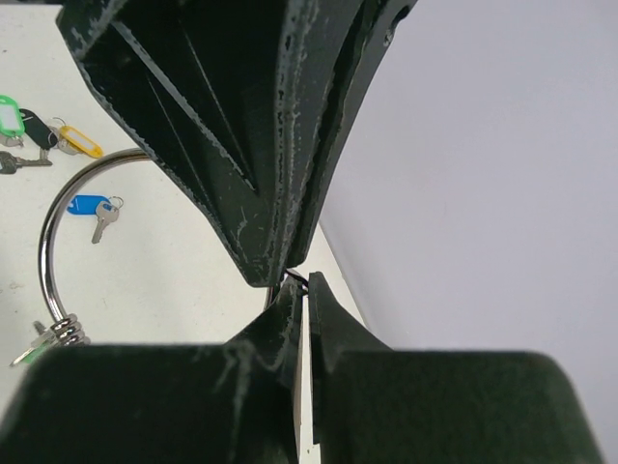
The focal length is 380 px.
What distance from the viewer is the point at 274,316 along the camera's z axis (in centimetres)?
9.6

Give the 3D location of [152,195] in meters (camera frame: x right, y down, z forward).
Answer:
(-0.204, -0.050, 0.482)

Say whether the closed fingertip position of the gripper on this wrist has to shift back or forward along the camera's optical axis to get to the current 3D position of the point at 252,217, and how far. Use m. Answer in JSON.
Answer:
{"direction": "back", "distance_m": 0.041}

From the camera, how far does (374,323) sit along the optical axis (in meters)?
0.753

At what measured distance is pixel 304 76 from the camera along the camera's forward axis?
0.237 ft

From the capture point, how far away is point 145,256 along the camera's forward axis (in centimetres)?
44.2

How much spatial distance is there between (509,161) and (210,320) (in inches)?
19.47

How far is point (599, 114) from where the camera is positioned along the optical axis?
0.506 metres

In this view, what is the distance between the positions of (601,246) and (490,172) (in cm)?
18.4

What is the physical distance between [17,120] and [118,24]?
1.351 ft

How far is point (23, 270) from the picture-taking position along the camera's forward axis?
0.346 m

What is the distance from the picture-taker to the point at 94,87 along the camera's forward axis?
0.306 ft

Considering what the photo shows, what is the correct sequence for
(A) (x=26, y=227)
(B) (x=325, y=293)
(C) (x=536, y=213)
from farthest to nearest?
(C) (x=536, y=213) > (A) (x=26, y=227) > (B) (x=325, y=293)

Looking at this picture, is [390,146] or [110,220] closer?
[110,220]

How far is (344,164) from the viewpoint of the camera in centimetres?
72.1

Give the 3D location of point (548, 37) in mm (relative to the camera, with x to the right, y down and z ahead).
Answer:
(332, -275, 518)

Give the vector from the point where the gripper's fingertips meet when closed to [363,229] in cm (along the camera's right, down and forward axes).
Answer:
(10.4, -2.7, 57.6)

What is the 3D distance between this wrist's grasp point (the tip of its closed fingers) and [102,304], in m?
0.324

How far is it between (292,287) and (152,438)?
9.2cm

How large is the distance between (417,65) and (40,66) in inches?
20.94

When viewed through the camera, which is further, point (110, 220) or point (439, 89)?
point (439, 89)

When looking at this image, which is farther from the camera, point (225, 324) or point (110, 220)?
point (225, 324)

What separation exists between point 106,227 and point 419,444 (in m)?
0.458

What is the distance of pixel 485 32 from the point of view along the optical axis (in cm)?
55.8

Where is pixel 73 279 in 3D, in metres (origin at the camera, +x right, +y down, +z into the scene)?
(-0.238, 0.045, 0.375)

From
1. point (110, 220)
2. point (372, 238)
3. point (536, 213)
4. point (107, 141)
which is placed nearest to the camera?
point (110, 220)

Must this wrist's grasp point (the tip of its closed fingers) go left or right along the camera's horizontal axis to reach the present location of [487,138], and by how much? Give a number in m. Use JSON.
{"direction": "right", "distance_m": 0.278}
